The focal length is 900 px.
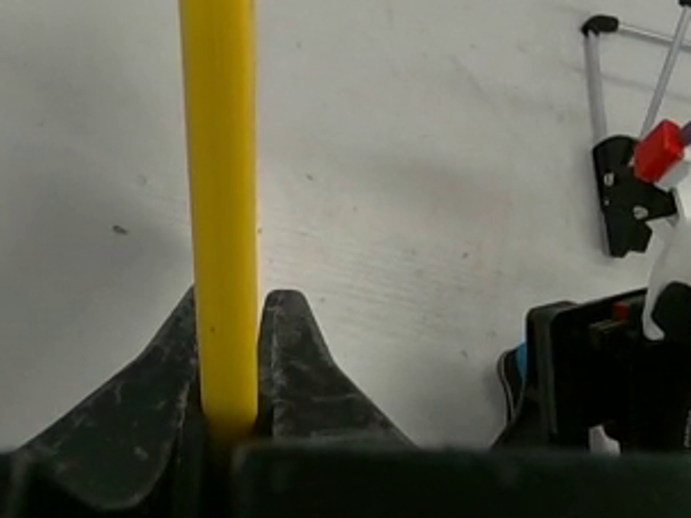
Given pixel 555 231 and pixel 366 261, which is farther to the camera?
pixel 555 231

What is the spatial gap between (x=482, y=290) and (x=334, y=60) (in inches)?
6.07

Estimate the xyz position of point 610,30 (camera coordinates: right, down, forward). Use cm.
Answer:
(17.1, -14.9, 58.5)

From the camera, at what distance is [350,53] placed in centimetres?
51.5

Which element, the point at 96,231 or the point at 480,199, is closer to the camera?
the point at 96,231

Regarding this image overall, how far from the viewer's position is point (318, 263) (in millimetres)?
463

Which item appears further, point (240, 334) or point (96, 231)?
point (96, 231)

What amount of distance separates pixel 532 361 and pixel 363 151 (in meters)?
0.17

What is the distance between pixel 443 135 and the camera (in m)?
0.52

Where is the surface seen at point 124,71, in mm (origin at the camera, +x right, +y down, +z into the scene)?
(-117, -99, 462)

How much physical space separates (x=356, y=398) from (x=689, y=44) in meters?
0.58

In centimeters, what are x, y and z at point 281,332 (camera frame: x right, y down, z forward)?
(-0.9, 1.0, 12.1)

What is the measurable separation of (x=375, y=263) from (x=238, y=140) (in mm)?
395

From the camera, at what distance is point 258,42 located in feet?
1.63

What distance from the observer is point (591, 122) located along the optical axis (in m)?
0.56

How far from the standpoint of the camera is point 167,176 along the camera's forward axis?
45.0 centimetres

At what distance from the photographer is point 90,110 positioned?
0.45 meters

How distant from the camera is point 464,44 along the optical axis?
1.791ft

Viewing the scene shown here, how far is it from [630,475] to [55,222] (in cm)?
41.6

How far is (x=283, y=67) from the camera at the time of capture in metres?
0.50

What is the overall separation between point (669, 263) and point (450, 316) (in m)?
0.15

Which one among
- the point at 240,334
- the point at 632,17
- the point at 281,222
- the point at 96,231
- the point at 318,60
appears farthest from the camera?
the point at 632,17

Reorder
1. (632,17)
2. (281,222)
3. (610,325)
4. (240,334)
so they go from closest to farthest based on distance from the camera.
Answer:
(240,334), (610,325), (281,222), (632,17)
